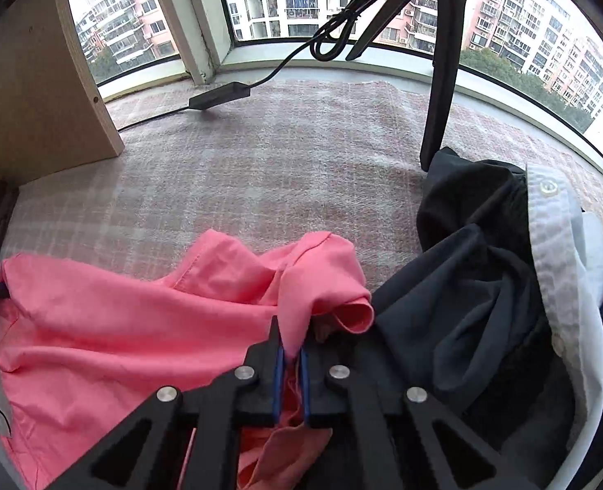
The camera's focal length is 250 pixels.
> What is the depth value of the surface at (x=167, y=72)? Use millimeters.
248 millimeters.
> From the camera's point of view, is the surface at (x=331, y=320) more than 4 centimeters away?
Yes.
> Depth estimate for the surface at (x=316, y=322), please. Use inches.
4.2 inches.
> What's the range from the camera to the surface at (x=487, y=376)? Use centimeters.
7.5 centimeters.
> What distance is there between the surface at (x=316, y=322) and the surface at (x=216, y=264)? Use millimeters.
68 millimeters.
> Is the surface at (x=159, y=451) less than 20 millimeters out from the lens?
No.
